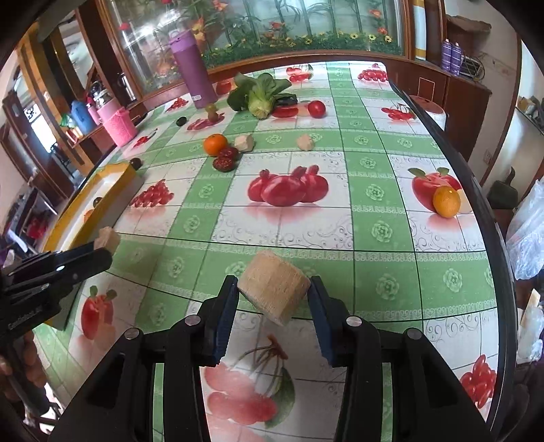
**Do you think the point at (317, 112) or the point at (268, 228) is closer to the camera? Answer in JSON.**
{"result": "point at (268, 228)"}

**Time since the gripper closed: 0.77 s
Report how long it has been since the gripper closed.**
0.77 s

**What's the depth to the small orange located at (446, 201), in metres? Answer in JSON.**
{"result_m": 0.148}

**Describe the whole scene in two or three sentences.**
A long table is covered with a green and white checked tablecloth printed with red fruit. Produce-like items, including a broccoli-like green piece and round orange and red ones, are scattered on it, with a tall purple bottle at the far left. Black gripper fingers in the foreground hold a tan, block-like object.

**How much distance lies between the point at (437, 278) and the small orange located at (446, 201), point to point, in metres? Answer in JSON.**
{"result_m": 0.076}

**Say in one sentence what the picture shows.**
The picture shows a black gripper holding a light brown object above a table with a fruit-patterned cloth and various food-like items on it.

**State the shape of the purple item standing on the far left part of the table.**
Tall and roughly cylindrical

